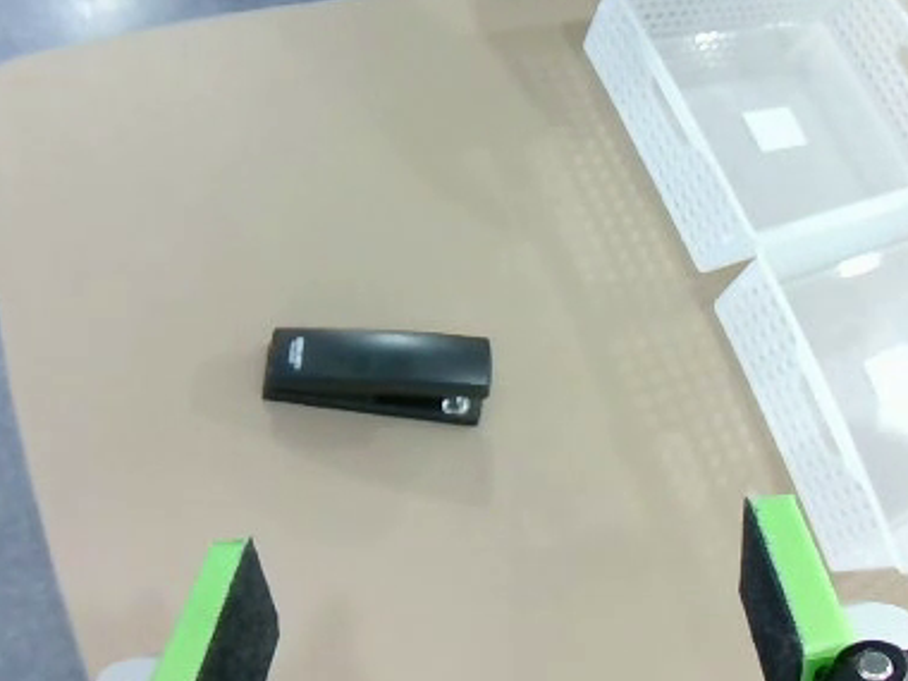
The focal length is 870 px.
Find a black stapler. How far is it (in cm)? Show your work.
Pixel: (428, 376)
Opposite edges: (268, 362), (492, 383)
Apparent span = sqrt((492 - 268)^2 + (383 - 362)^2) = 225 px
Physical span ≈ 11.3 cm
Depth = focal length * physical span / apparent span = 870 * 11.3 / 225 = 43.7 cm
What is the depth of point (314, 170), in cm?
52.0
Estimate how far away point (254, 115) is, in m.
0.525
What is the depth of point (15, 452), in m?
1.235
